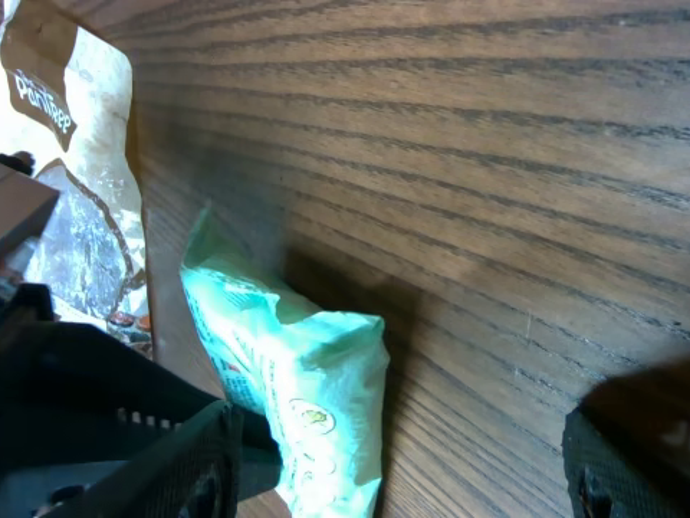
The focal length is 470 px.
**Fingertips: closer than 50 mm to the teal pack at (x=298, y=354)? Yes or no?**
yes

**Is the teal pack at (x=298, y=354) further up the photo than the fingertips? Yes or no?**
yes

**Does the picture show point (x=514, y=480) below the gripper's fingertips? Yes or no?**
yes

